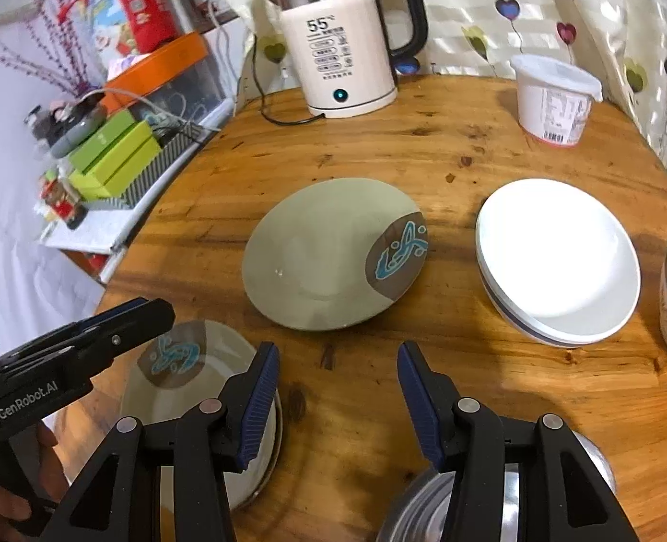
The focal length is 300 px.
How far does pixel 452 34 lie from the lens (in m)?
0.355

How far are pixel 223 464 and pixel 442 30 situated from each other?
0.586 meters

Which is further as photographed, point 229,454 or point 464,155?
point 464,155

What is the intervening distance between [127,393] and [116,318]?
12.2cm

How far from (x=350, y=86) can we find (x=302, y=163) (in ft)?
0.447

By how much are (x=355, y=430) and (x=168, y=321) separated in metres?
0.128

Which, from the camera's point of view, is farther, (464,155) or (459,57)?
(459,57)

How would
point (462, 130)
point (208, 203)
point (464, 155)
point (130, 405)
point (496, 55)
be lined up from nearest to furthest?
point (130, 405) < point (464, 155) < point (462, 130) < point (208, 203) < point (496, 55)

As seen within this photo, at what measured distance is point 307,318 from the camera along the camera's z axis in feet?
0.644

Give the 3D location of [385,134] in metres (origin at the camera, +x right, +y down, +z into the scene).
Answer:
(0.063, -0.166, 0.329)

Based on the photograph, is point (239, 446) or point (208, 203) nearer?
point (239, 446)

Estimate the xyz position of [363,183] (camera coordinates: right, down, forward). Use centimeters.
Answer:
(2.7, -7.8, 25.6)

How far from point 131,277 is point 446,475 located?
38.0 cm

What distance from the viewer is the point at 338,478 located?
5.75 inches

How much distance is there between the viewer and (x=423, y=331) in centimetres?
18.6

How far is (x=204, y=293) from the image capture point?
258mm

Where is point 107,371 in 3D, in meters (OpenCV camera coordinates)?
(-0.249, 0.110, 0.239)

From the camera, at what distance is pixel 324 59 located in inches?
12.24

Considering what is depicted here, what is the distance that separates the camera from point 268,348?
0.111 metres

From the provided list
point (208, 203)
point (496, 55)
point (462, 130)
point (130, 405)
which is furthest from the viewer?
point (496, 55)

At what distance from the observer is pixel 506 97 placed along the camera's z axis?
1.096 feet

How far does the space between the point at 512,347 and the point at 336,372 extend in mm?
118

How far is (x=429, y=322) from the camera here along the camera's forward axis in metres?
0.188
